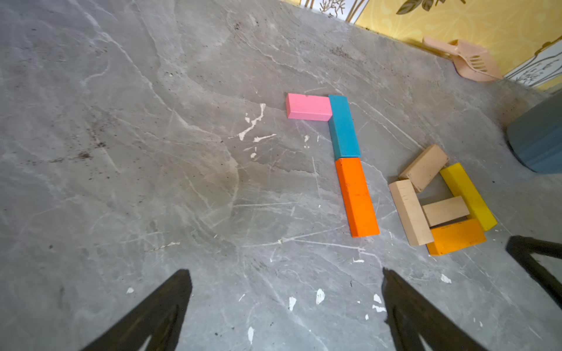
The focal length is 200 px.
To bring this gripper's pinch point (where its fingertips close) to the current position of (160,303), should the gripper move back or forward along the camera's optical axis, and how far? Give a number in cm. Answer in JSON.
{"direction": "back", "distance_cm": 2.0}

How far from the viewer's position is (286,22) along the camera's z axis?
32.9 cm

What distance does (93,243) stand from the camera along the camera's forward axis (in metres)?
0.165

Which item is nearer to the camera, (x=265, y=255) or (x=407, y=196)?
(x=265, y=255)

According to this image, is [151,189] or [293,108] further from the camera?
[293,108]

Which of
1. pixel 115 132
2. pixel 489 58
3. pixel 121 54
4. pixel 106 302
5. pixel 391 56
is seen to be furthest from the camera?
pixel 489 58

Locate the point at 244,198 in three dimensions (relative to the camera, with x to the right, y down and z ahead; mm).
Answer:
(-41, 28, 211)

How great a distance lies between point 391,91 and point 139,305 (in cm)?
39.7

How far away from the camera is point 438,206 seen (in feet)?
0.846

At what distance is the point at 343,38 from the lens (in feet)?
1.165

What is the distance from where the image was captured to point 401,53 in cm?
38.8

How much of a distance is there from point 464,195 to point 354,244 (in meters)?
0.188

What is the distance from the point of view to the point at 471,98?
0.396m

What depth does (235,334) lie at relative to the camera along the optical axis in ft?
0.554

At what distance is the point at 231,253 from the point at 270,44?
280 mm

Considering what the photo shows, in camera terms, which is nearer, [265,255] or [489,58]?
[265,255]

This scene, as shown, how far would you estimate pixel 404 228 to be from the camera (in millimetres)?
248

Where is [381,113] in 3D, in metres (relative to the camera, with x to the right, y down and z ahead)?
(0.157, -0.085, 0.312)

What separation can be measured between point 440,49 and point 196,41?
46.4 cm

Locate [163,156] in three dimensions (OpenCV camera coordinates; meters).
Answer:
(-0.124, -0.013, 0.204)

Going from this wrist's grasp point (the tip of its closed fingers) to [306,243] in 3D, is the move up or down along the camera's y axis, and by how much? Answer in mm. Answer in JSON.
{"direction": "down", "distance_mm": 23}

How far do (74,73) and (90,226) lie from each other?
0.159m

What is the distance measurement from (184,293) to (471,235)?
0.336 metres

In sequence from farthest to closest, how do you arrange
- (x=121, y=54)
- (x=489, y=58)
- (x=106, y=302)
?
1. (x=489, y=58)
2. (x=121, y=54)
3. (x=106, y=302)

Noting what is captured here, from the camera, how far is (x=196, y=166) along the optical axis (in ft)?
0.687

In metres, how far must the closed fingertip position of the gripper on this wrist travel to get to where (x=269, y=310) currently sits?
0.112

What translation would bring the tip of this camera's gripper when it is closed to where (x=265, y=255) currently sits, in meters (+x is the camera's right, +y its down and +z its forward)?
(-0.017, 0.030, 0.101)
